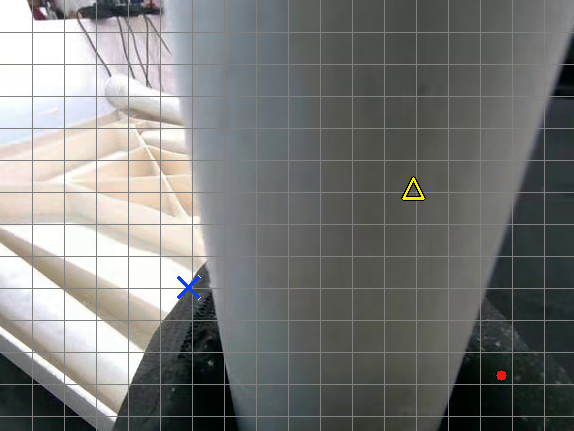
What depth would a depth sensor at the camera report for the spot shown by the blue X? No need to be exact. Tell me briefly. Estimated at 71 mm.
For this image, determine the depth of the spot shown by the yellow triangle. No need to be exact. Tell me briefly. I'd say 44 mm.
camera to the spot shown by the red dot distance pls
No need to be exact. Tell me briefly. Roughly 57 mm.
